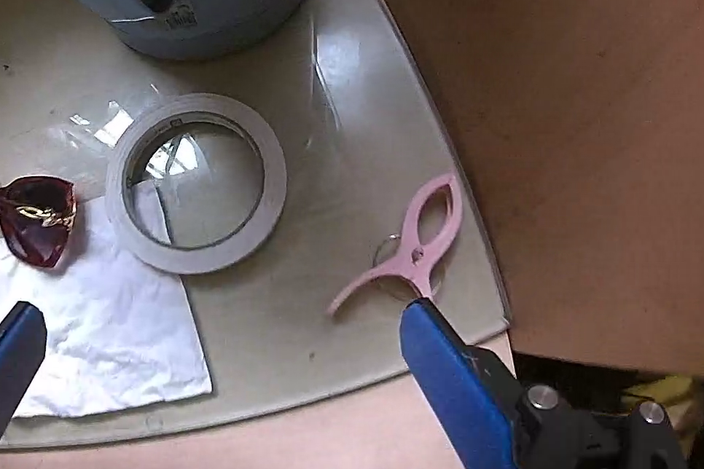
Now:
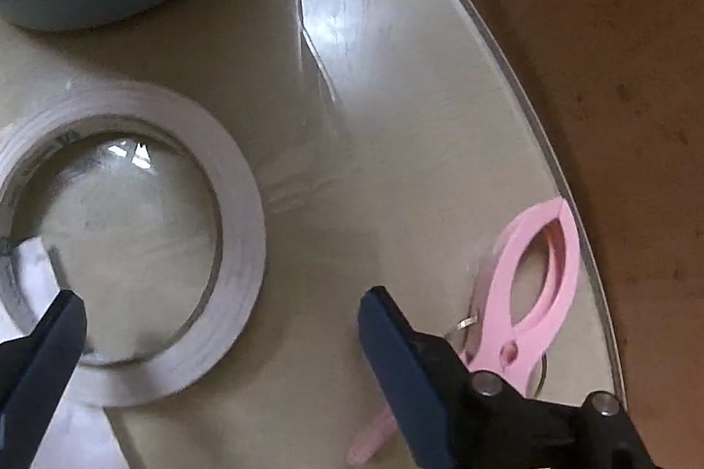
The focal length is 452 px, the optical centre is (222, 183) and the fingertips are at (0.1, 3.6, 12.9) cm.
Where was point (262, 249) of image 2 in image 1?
[284, 190]
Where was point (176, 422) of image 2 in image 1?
[225, 288]
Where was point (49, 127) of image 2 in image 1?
[165, 116]
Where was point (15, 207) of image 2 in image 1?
[136, 160]
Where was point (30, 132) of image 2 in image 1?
[152, 118]
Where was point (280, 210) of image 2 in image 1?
[296, 170]
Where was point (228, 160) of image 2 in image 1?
[270, 142]
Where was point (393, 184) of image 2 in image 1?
[359, 160]
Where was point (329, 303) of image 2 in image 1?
[318, 222]
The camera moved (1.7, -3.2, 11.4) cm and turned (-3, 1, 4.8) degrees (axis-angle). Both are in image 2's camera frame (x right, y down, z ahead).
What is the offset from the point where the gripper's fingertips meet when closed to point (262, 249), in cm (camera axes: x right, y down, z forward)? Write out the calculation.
Match in image 1: (284, 190)
Lens distortion: small
Corrected for the turn = (284, 190) rotated by (3, -1, -4.8) degrees = (275, 161)
Shift in y = 161 - 249 = -88 px
Pixels from centre = 161 - 183 = -22 px
Depth = (focal length * move down - pixels from centre * move ahead) / shift = (452 * (-3.2) - (-22) * 11.4) / (-88) = (-1446.4 - (-250.8)) / (-88) = -1195.6 / (-88) = 13.6 cm
Right of the camera = (x - centre x) * depth / focal length = (262 - 222) * 13.6 / 452 = 1.2 cm
Down from the camera = (y - centre y) * depth / focal length = (249 - 183) * 13.6 / 452 = 2.0 cm
From the fingertips = (right, down, depth) - fingertips = (1.2, 2.0, 13.6) - (0.1, 3.6, 12.9) = (1.1, -1.6, 0.7) cm
If I closed now, would that point be between the fingertips? maybe
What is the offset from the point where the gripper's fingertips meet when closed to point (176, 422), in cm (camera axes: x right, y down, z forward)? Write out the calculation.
Match in image 1: (225, 288)
Lens distortion: too large to triangulate
Estimated depth ≈ 13.1 cm
Right of the camera ≈ -1.5 cm
Down from the camera ≈ 7.7 cm
From the fingertips = (right, down, depth) - fingertips = (-1.5, 7.7, 13.1) - (0.1, 3.6, 12.9) = (-1.6, 4.1, 0.2) cm
If I closed now, would that point be between the fingertips? no
